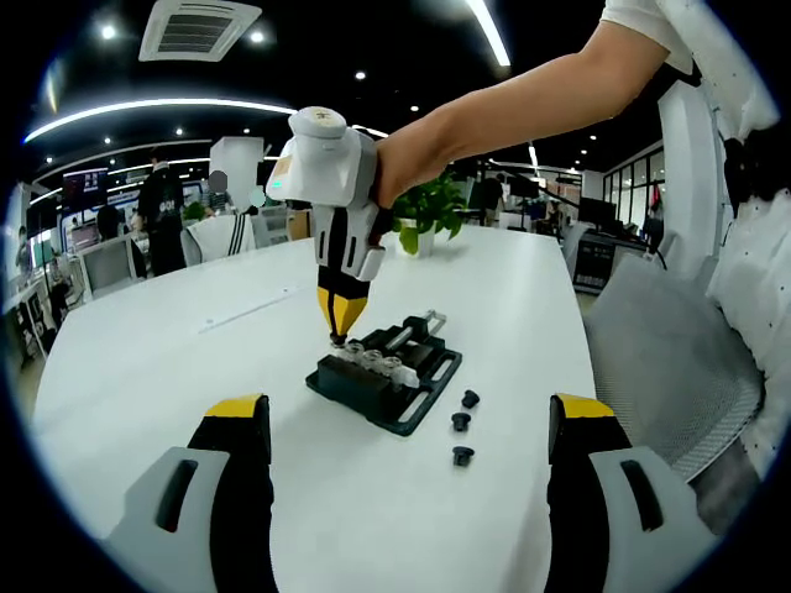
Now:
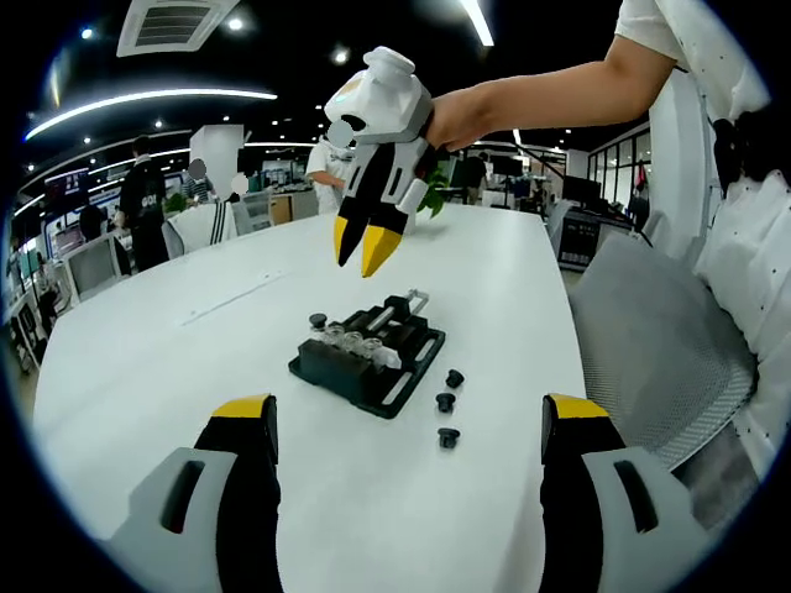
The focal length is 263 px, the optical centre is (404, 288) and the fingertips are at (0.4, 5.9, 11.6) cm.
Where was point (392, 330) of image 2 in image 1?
[410, 350]
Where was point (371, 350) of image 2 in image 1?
[390, 368]
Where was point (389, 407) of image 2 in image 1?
[406, 424]
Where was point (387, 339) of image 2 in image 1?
[405, 358]
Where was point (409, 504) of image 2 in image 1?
[419, 519]
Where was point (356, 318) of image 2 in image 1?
[375, 336]
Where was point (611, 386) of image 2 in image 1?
[624, 405]
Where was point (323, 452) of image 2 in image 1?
[337, 465]
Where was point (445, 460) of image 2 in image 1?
[459, 477]
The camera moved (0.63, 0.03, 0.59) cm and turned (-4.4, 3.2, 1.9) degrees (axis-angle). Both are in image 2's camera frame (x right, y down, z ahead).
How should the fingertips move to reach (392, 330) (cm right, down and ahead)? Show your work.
Match in image 1: (410, 350)
Lens distortion: small
Without the rotation = (410, 350) rotated by (4.4, -3.2, -1.9) degrees = (397, 329)
Shift in x = 397 - 392 = 5 px, too small to triangulate
Depth ≈ 30.8 cm
Right of the camera = (x - centre x) · depth / focal length = (392 - 404) · 30.8 / 263 = -1.4 cm
Down from the camera = (y - centre y) · depth / focal length = (330 - 288) · 30.8 / 263 = 4.9 cm
Offset = (right, down, depth) - fingertips = (-1.4, 4.9, 30.8) - (0.4, 5.9, 11.6) = (-1.8, -1.0, 19.2) cm
Is that point where the fingertips would close? no
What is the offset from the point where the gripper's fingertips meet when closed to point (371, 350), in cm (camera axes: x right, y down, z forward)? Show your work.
Match in image 1: (390, 368)
Lens distortion: small
Without the rotation = (390, 368) rotated by (4.4, -3.2, -1.9) degrees = (378, 347)
Shift in x = 378 - 371 = 7 px, too small to triangulate
Depth ≈ 23.5 cm
Right of the camera ≈ -3.0 cm
Down from the camera ≈ 5.7 cm
Offset = (right, down, depth) - fingertips = (-3.0, 5.7, 23.5) - (0.4, 5.9, 11.6) = (-3.4, -0.2, 11.9) cm
Is that point where the fingertips would close? no
